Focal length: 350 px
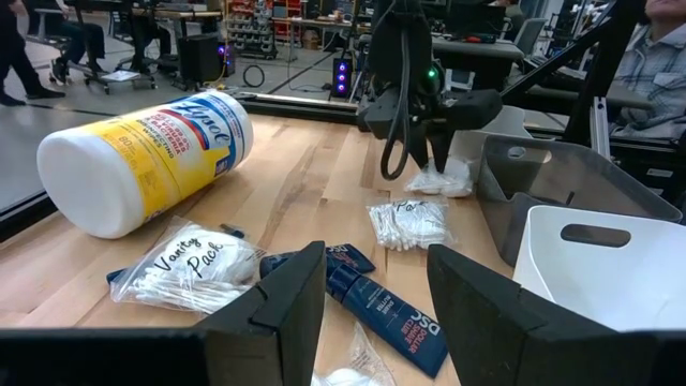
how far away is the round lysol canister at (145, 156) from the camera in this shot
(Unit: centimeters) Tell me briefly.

Roughly 31.7 cm.

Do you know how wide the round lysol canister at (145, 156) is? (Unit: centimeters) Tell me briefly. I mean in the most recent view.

About 10.1 cm, judging by the image.

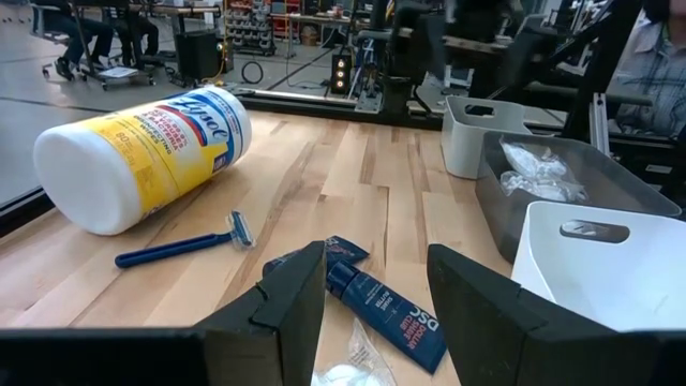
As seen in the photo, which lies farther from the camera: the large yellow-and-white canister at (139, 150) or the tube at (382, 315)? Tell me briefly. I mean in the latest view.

The large yellow-and-white canister is further.

